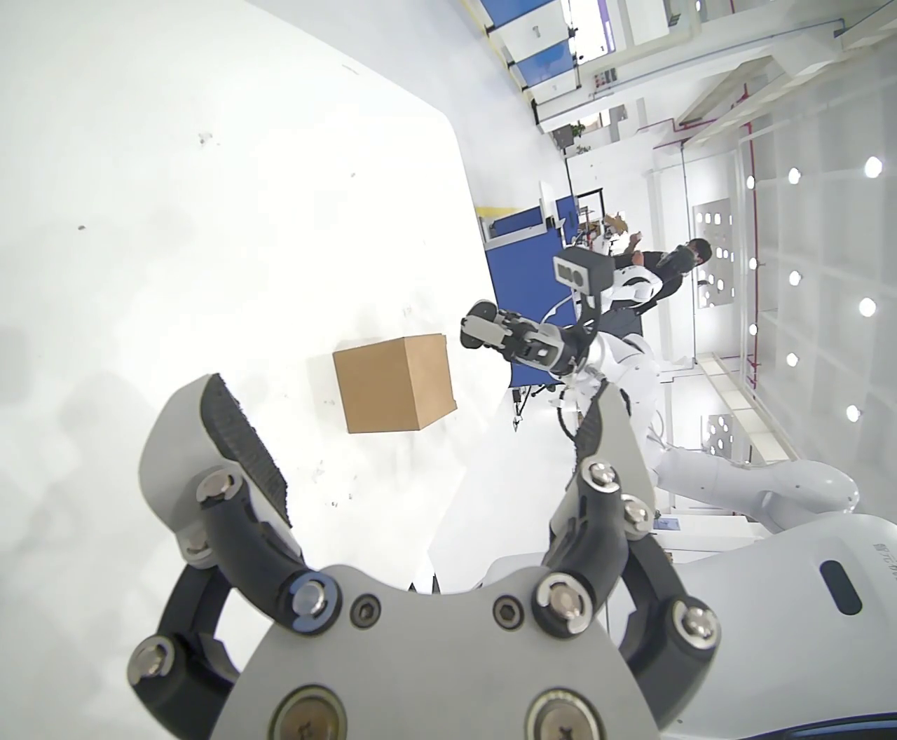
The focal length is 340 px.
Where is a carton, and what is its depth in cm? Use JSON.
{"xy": [394, 381], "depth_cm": 29.5}
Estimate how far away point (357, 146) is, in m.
0.382
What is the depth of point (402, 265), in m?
0.446
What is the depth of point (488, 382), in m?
0.696
